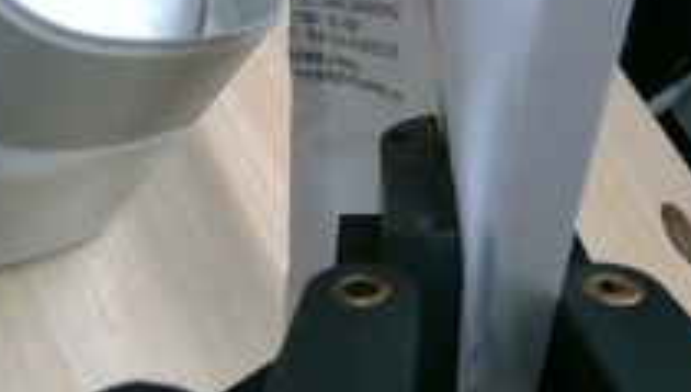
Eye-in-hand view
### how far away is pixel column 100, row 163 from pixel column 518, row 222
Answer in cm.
11.7 cm

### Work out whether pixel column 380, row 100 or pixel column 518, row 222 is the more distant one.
Pixel column 380, row 100

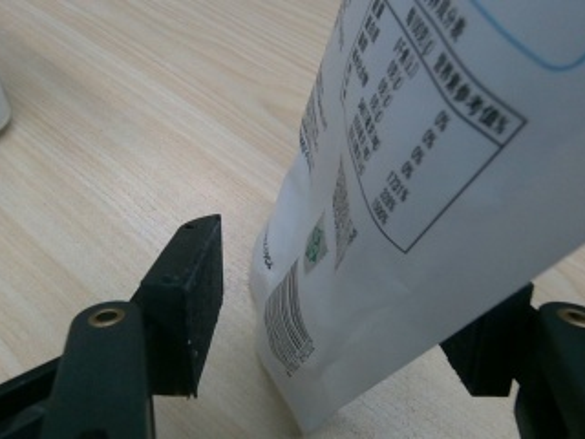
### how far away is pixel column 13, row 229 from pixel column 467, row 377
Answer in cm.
15.9 cm

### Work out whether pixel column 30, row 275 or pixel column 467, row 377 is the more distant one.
Pixel column 30, row 275

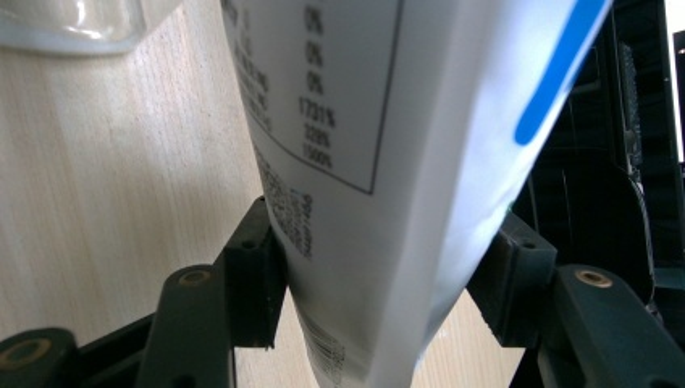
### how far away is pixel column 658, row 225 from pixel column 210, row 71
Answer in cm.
170.7 cm

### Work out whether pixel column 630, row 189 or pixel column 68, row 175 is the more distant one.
Pixel column 630, row 189

